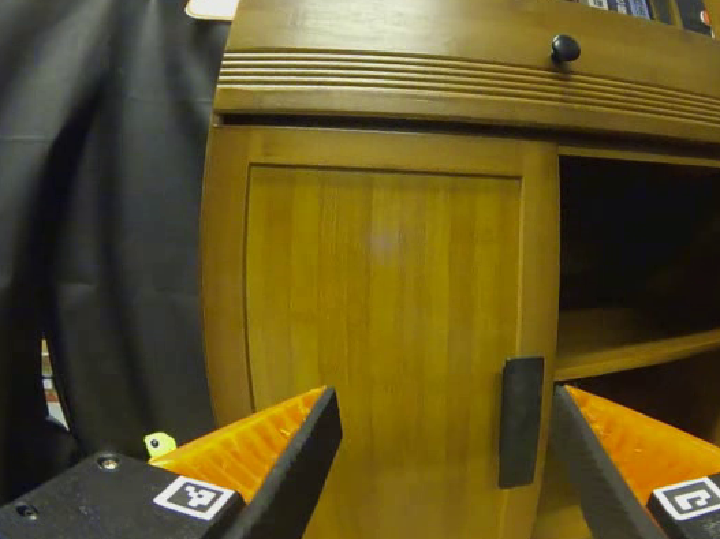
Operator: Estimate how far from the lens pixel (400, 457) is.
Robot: 12.5 inches
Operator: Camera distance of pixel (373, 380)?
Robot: 12.2 inches
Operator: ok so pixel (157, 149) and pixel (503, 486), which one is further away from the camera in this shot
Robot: pixel (157, 149)
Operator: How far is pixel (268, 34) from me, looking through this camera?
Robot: 11.4 inches
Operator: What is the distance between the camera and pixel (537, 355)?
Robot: 12.0 inches
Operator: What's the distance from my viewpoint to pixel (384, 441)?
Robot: 12.4 inches
